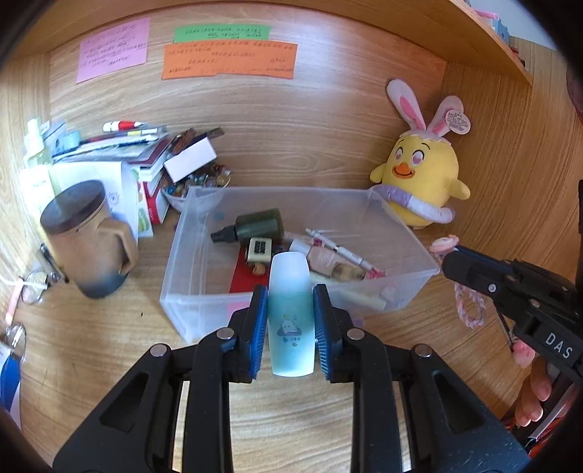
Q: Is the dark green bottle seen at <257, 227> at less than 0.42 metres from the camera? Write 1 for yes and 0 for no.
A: 1
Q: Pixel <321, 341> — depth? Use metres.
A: 0.085 metres.
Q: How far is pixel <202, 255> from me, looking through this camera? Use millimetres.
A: 265 millimetres.
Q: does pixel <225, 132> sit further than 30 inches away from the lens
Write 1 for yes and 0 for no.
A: 0
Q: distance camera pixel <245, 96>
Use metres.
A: 0.302 metres.
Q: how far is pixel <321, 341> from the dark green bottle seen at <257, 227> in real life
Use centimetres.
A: 19.0 centimetres.
